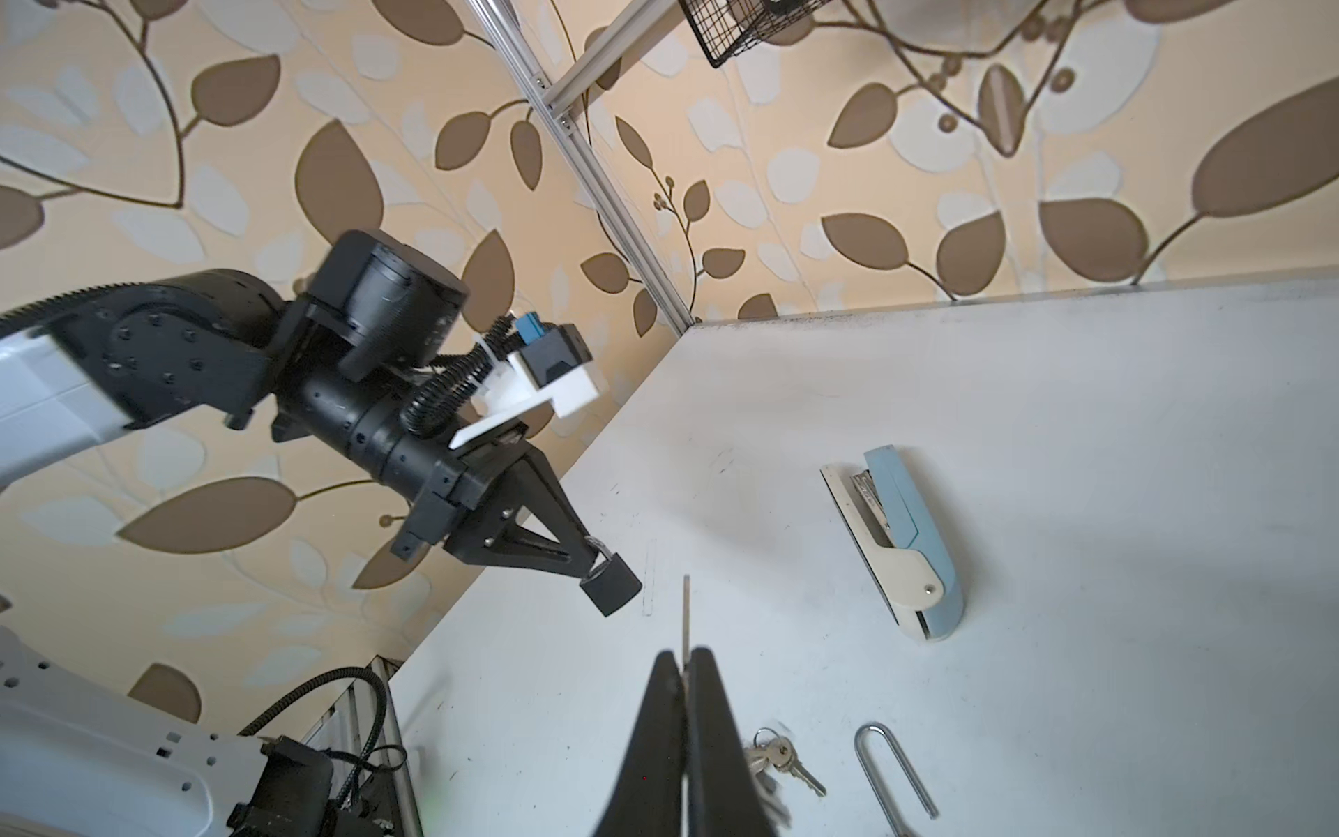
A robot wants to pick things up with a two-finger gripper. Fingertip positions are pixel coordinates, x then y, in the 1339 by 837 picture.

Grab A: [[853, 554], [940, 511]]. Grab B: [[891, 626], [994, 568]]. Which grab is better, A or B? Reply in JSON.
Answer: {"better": "A", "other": "off_balance"}

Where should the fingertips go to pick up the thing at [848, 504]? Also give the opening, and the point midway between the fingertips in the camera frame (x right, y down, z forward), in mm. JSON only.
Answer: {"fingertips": [[851, 559], [948, 520]], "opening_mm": 77, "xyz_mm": [165, 98, 367]}

